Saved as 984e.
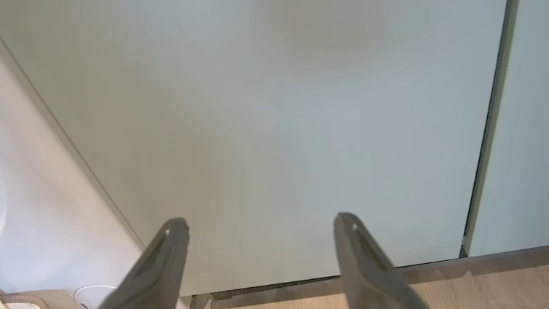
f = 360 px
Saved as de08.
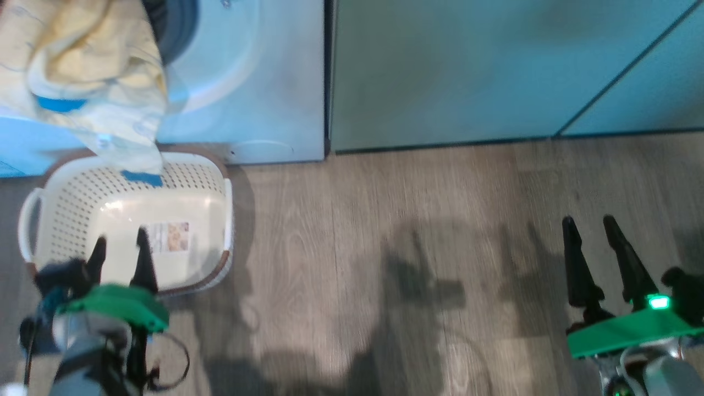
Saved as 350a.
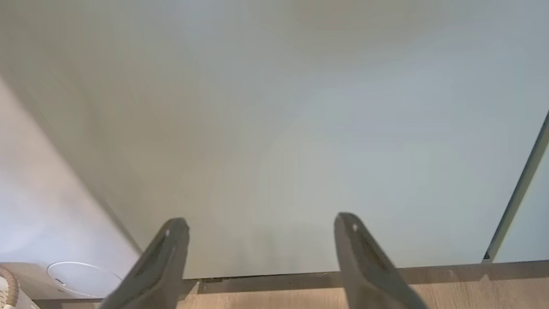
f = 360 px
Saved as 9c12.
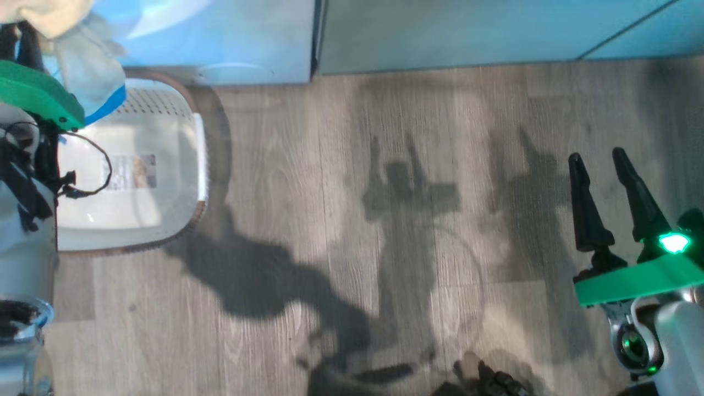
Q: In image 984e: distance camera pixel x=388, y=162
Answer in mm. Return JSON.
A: {"estimate_mm": 385}
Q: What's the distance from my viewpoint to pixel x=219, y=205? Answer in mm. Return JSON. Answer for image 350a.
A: {"estimate_mm": 364}
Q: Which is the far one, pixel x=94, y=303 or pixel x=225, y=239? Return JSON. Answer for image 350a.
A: {"estimate": "pixel x=94, y=303"}
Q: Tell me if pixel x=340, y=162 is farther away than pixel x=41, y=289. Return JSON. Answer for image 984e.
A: {"estimate": false}
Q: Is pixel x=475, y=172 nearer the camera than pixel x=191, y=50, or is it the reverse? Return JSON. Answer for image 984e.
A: {"estimate": "pixel x=191, y=50"}
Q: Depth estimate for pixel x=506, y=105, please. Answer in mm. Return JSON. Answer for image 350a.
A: {"estimate_mm": 283}
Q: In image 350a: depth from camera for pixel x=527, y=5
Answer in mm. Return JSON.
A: {"estimate_mm": 234}
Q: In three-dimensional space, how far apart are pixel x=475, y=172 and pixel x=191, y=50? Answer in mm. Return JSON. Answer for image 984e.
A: {"estimate_mm": 329}
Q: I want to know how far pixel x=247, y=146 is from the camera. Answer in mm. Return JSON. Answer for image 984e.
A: {"estimate_mm": 363}
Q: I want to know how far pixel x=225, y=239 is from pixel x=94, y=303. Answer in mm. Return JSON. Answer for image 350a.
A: {"estimate_mm": 327}
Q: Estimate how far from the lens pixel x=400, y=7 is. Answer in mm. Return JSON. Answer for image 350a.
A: {"estimate_mm": 235}
